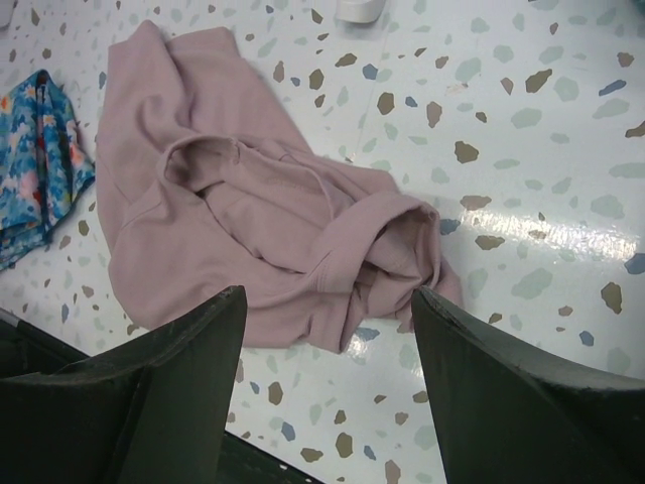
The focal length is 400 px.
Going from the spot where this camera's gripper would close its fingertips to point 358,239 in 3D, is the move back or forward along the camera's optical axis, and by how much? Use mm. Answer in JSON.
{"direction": "forward", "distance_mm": 110}

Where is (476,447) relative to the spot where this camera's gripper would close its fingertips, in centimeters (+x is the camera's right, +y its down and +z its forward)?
(3.2, 2.5, -6.6)

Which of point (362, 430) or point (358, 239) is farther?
point (362, 430)

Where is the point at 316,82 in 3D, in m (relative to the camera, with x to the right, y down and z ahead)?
(-0.012, -0.146, 0.349)

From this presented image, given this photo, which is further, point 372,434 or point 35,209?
point 35,209

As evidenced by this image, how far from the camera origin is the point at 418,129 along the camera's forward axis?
0.309 meters

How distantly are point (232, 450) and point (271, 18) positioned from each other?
397 mm

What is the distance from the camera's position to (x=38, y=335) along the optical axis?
0.457 metres

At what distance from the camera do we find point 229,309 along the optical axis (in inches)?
4.91

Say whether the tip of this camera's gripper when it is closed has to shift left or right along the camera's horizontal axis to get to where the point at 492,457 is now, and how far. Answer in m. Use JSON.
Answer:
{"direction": "right", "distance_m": 0.033}

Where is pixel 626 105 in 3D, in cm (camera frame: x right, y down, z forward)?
(19.5, -9.4, 25.7)

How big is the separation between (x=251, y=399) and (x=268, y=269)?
0.115m

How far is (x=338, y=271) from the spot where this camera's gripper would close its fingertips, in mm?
117

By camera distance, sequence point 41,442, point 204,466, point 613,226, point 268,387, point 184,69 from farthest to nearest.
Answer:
1. point 184,69
2. point 268,387
3. point 613,226
4. point 204,466
5. point 41,442

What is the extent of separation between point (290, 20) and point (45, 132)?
310 mm

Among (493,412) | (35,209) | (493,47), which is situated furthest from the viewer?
(35,209)

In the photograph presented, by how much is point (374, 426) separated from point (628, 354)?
0.579ft

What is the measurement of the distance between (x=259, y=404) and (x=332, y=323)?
105 millimetres

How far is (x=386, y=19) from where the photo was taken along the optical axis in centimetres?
32.9

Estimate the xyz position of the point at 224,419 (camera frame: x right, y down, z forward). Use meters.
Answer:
(-0.032, 0.052, 0.120)

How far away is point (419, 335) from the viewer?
13.8cm

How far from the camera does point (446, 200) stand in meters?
0.296

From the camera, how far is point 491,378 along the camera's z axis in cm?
7.6

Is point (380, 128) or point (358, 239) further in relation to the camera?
point (380, 128)

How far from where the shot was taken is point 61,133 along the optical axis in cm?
46.3

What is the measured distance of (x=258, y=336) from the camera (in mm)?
330

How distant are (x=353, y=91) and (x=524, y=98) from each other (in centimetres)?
13.3
